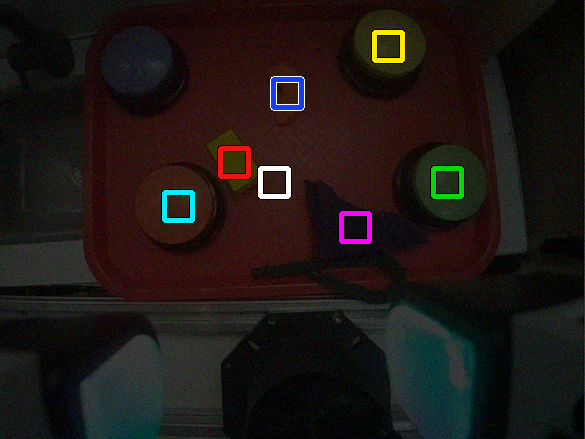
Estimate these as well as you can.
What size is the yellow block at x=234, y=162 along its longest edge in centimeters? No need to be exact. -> 6 cm
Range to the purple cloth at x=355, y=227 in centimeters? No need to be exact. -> 29 cm
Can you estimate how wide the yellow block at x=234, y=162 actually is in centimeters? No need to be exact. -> 3 cm
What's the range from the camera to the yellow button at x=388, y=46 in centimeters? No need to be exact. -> 28 cm
